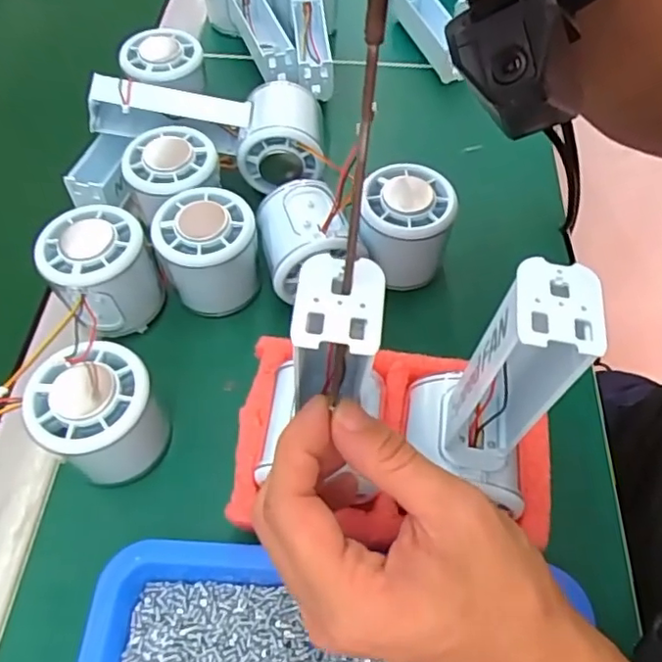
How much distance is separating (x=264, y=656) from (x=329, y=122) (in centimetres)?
37.5

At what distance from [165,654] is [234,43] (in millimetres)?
478

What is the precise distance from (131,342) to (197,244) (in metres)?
0.079

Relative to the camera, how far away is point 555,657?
0.597ft

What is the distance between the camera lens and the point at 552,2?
174 mm

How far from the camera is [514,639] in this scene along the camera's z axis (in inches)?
7.11

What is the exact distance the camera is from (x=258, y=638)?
26.6cm

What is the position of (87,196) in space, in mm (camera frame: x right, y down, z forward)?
(-154, -85, 373)

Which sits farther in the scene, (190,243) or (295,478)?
(190,243)

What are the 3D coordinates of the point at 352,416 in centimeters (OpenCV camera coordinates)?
(0.7, 2.9, 19.9)

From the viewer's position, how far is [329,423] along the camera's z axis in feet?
0.650

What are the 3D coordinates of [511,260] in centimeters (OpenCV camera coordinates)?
(12.3, -4.8, 40.3)

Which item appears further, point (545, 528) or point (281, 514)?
point (545, 528)

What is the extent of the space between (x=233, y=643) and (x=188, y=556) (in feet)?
0.142

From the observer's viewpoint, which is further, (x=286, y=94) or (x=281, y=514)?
(x=286, y=94)

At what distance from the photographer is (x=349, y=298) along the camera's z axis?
0.175m

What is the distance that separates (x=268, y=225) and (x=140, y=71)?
0.158 metres

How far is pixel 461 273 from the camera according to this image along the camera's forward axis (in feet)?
1.257

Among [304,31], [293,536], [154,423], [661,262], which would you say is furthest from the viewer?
[661,262]

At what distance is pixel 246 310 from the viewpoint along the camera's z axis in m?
0.374

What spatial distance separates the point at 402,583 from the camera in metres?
0.173

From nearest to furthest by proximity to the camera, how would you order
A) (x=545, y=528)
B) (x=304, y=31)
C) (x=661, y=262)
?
1. (x=545, y=528)
2. (x=304, y=31)
3. (x=661, y=262)

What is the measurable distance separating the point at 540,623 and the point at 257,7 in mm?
498
